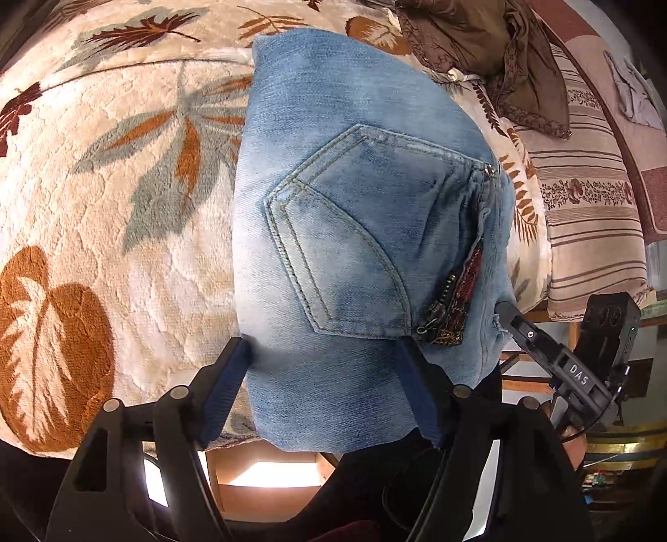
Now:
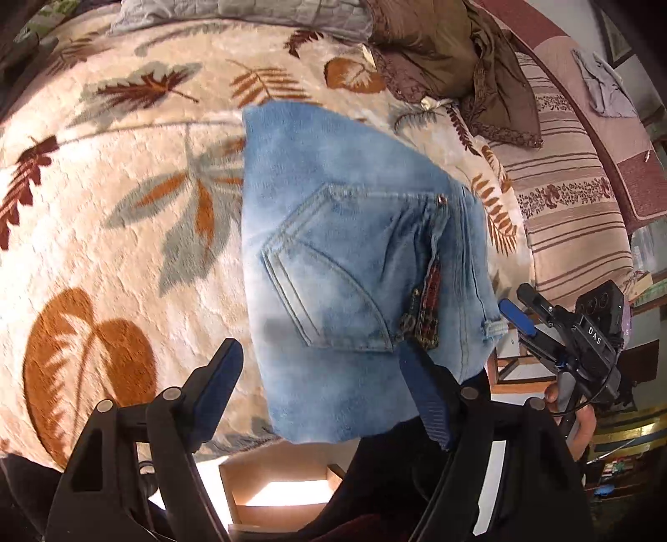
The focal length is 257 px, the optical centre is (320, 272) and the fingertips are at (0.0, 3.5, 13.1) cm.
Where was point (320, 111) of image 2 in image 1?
[353, 42]
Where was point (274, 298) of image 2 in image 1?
[275, 264]
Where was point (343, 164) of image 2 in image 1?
[379, 105]
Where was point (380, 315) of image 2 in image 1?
[407, 300]
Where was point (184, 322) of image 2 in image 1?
[150, 290]
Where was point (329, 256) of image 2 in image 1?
[354, 216]
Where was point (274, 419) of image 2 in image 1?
[260, 419]
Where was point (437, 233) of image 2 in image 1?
[486, 209]
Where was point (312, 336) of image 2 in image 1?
[320, 319]
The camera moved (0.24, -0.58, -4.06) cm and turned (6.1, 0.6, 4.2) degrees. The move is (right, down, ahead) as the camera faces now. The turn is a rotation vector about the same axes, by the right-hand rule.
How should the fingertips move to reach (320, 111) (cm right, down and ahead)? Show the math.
Match in image 1: (353, 42)
Lens distortion: too large to triangulate
Depth ≈ 16.4 cm
Right of the camera ≈ 0.0 cm
Down from the camera ≈ -12.0 cm
Offset = (right, down, depth) − fingertips = (0.0, -12.0, 16.4) − (0.0, 3.5, 13.1) = (0.0, -15.5, 3.3) cm
Between the fingers? no
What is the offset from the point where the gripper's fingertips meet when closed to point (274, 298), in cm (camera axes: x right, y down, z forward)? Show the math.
Match in image 1: (275, 264)
Lens distortion: small
With the camera's turn undone = (275, 264) rotated by (-6.1, -0.6, -4.2) degrees = (273, 295)
Disparity in y = 295 − 298 = -3 px, too small to triangulate
Depth ≈ 14.7 cm
Right of the camera = (x − centre x) × depth ÷ focal length = (274 − 320) × 14.7 ÷ 257 = -2.6 cm
Down from the camera = (y − centre y) × depth ÷ focal length = (298 − 272) × 14.7 ÷ 257 = 1.5 cm
Offset = (right, down, depth) − fingertips = (-2.6, 1.5, 14.7) − (0.0, 3.5, 13.1) = (-2.6, -2.0, 1.6) cm
Between the fingers? no
